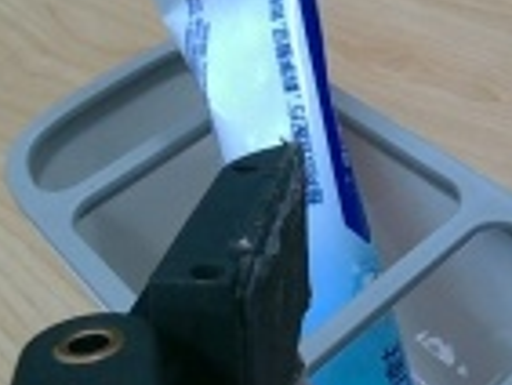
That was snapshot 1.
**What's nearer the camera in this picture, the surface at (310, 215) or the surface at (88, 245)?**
The surface at (310, 215)

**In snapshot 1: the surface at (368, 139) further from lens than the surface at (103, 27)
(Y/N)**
N

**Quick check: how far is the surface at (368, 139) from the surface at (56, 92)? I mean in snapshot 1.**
0.272 m

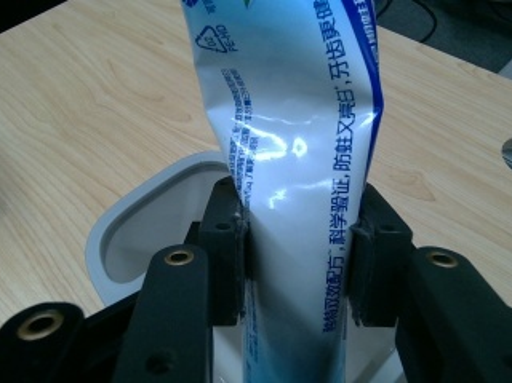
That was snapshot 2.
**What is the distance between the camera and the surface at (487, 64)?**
1.306 m

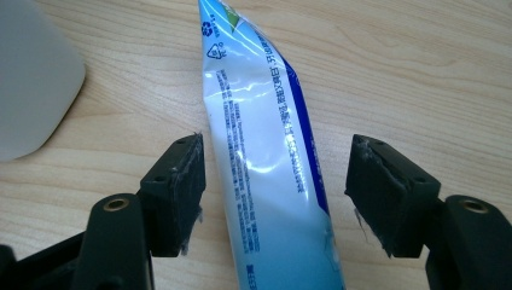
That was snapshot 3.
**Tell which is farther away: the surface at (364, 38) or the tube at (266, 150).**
The surface at (364, 38)

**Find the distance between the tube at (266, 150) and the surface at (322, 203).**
0.031 m

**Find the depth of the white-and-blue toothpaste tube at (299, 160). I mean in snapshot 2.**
0.081 m

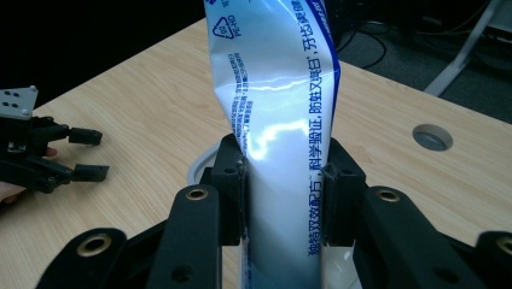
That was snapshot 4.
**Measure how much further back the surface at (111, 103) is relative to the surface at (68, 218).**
0.133 m

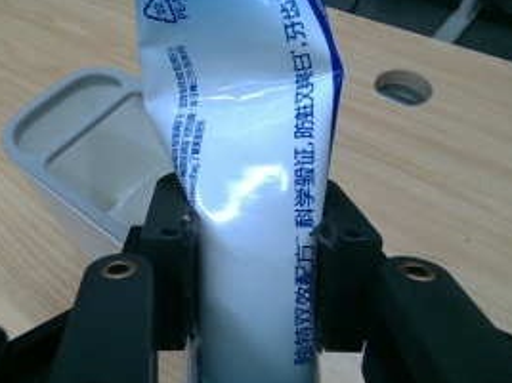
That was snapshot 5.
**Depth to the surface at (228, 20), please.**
0.076 m

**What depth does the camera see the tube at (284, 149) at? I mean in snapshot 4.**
0.078 m

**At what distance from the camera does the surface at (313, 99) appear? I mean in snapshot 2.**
0.080 m

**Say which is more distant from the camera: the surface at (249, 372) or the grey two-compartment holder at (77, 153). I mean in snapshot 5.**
The grey two-compartment holder at (77, 153)

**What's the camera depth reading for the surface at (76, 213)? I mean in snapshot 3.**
0.128 m

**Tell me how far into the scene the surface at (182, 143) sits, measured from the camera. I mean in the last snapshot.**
0.078 m

